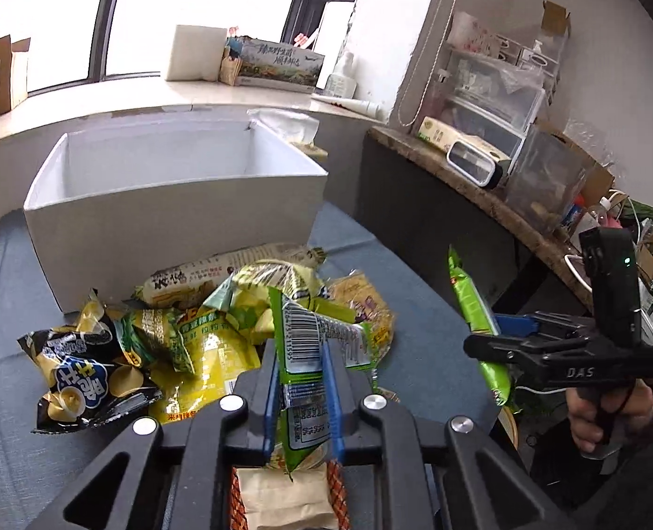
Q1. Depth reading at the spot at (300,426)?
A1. 10.1 centimetres

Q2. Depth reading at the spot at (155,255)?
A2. 22.4 centimetres

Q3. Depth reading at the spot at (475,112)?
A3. 70.5 centimetres

